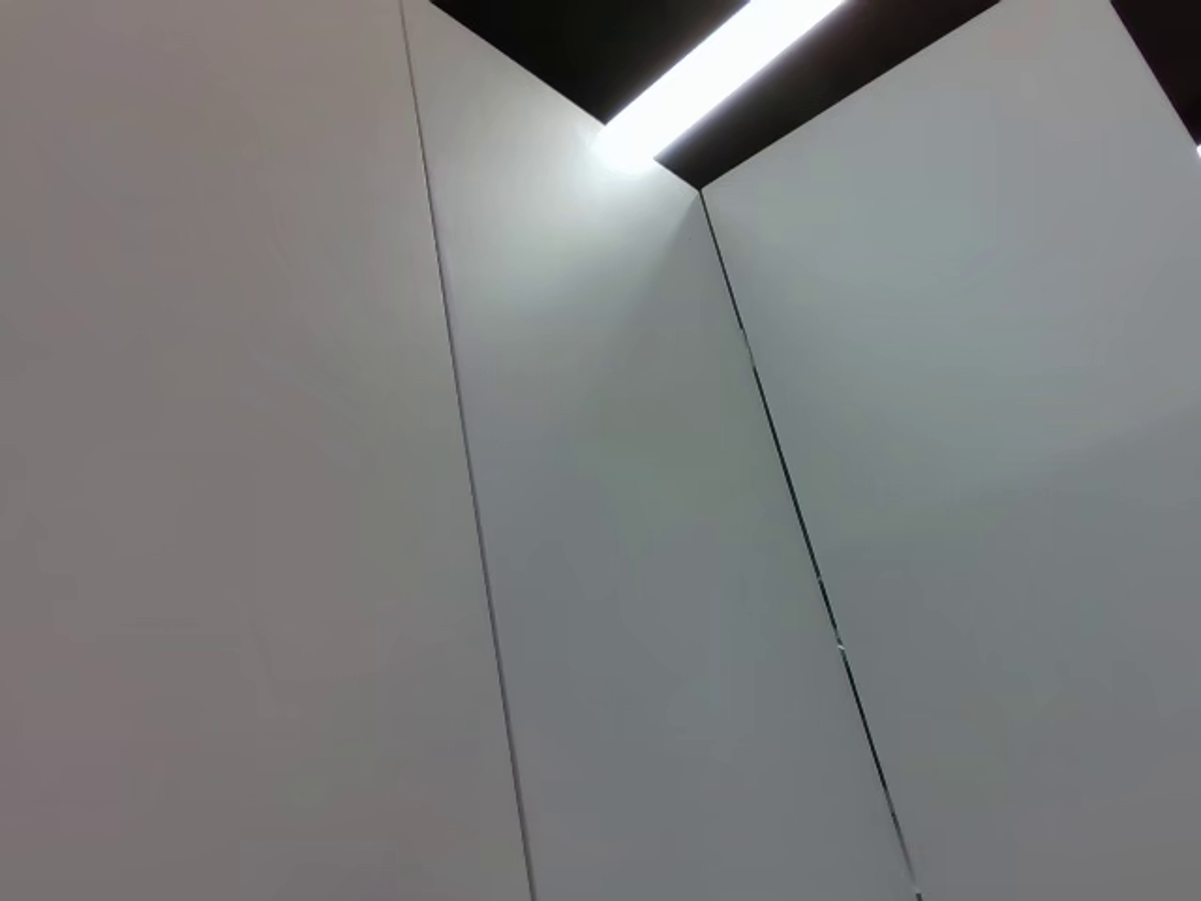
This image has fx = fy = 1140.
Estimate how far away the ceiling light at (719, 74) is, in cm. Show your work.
Real size ≈ 14.8 cm
Endpoints: (697, 48), (733, 91)
Size in pixels = √((733 - 697)² + (91 - 48)²) = 56 px
Depth = focal length × real size / size in pixels = 1140 × 14.8 / 56 = 301.3 cm
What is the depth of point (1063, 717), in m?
0.816
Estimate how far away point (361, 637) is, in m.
0.553
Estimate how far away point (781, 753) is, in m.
0.796
